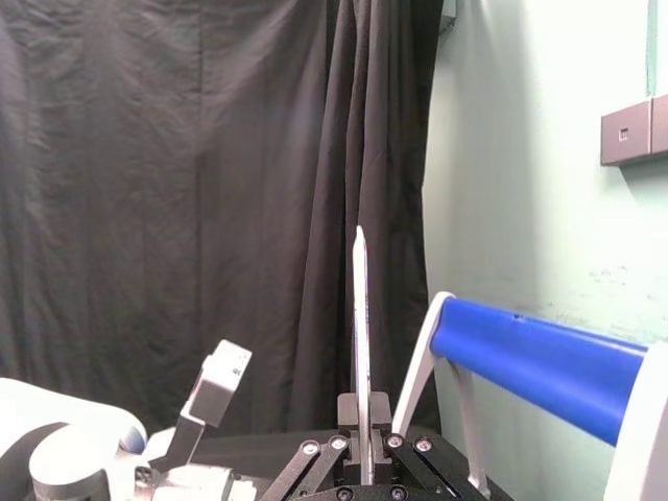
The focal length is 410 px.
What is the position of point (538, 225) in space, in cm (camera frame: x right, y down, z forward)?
(43.0, -6.7, 88.0)

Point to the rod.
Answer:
[360, 314]

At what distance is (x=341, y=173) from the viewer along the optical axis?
1051 mm

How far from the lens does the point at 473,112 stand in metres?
1.127

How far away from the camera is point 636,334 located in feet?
2.169

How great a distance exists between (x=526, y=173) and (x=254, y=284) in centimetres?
76.6

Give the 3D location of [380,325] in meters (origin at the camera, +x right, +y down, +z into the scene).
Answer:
(0.094, 0.152, 0.917)

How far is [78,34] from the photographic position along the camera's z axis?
1257 mm

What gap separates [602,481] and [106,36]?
5.505 ft

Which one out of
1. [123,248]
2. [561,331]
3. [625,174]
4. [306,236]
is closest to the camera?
[561,331]

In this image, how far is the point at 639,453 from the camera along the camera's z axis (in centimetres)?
24.6

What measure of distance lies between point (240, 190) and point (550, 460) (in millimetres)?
1013

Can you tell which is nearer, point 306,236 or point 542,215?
point 542,215

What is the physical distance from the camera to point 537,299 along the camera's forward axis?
2.886ft

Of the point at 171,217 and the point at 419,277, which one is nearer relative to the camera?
the point at 419,277

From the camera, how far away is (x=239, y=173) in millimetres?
1198

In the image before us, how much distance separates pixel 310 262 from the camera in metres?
1.048

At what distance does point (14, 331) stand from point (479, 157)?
4.845 feet
